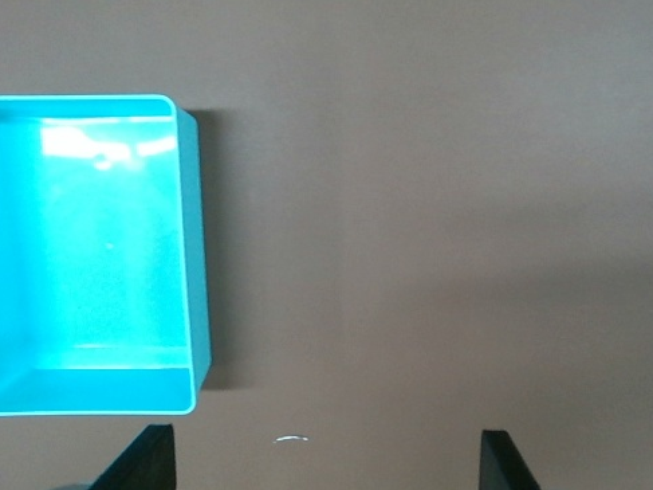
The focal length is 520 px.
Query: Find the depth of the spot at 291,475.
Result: 26.1 inches
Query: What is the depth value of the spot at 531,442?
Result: 25.3 inches
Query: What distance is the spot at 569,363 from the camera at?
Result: 24.6 inches
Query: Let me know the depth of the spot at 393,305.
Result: 24.5 inches
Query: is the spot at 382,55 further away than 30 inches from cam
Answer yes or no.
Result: no
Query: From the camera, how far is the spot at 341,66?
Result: 23.0 inches
